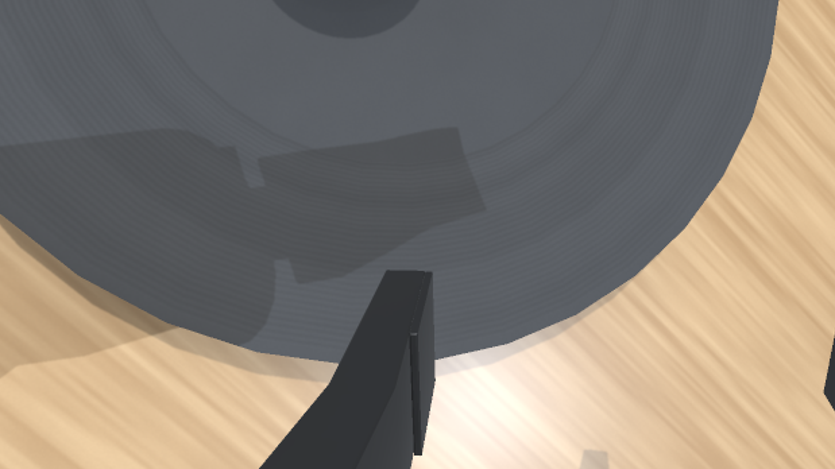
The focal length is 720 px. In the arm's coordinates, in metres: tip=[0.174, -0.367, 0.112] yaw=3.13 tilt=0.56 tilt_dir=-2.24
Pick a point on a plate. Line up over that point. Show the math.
Plate: at (347, 107)
Spot straight below the gripper: (470, 284)
Gap right in the picture ~ -0.037 m
Gap up in the picture ~ 0.051 m
Picture right, in the arm's axes = (cos(yaw), sin(yaw)) = (cos(3.13), sin(3.13)) = (-1.000, 0.012)
Picture up, in the arm's axes = (-sin(yaw), cos(yaw)) = (-0.012, -1.000)
Move = gap right * picture right + gap up * picture up = -0.037 * (-1.000, 0.012) + 0.051 * (-0.012, -1.000) = (0.036, -0.051) m
Target = tip + move = (0.174, -0.367) + (0.036, -0.051) = (0.210, -0.418) m
Length of the move = sqrt(0.036**2 + (-0.051)**2) = 0.062 m
Lined up before the move (within 0.02 m)? 0.062 >= 0.02, so no
